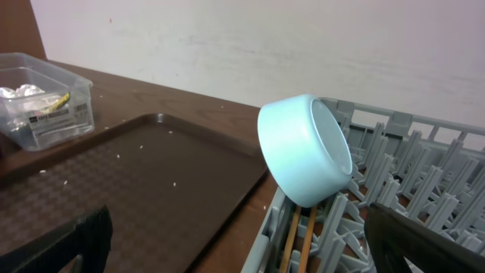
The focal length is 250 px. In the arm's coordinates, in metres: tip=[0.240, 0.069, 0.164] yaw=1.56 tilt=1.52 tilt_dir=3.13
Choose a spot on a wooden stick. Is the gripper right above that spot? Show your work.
Wooden stick: at (285, 261)
Going straight down, the gripper lands: below the picture
Error right in the picture: about 0.052 m
Error up in the picture: about 0.094 m
Picture right, in the arm's axes = (cos(yaw), sin(yaw)) = (cos(1.56), sin(1.56)) = (0.011, 1.000)
Picture up, in the arm's axes = (-sin(yaw), cos(yaw)) = (-1.000, 0.011)
Move = error right * picture right + error up * picture up = 0.052 * (0.011, 1.000) + 0.094 * (-1.000, 0.011) = (-0.093, 0.053) m
Goal = tip + move = (0.240, 0.069) + (-0.093, 0.053) = (0.147, 0.122) m
Length of the move = sqrt((-0.093)^2 + 0.053^2) = 0.107 m
Lined up (within 0.02 m)? 0.107 >= 0.02, so no
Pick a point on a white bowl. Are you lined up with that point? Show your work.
White bowl: at (301, 139)
Going straight down, the gripper lands: below the picture
Error right in the picture: about 0.053 m
Error up in the picture: about 0.118 m
Picture right, in the arm's axes = (cos(yaw), sin(yaw)) = (cos(1.56), sin(1.56)) = (0.011, 1.000)
Picture up, in the arm's axes = (-sin(yaw), cos(yaw)) = (-1.000, 0.011)
Move = error right * picture right + error up * picture up = 0.053 * (0.011, 1.000) + 0.118 * (-1.000, 0.011) = (-0.117, 0.054) m
Goal = tip + move = (0.240, 0.069) + (-0.117, 0.054) = (0.123, 0.123) m
Length of the move = sqrt((-0.117)^2 + 0.054^2) = 0.129 m
Lined up (within 0.02 m)? 0.129 >= 0.02, so no
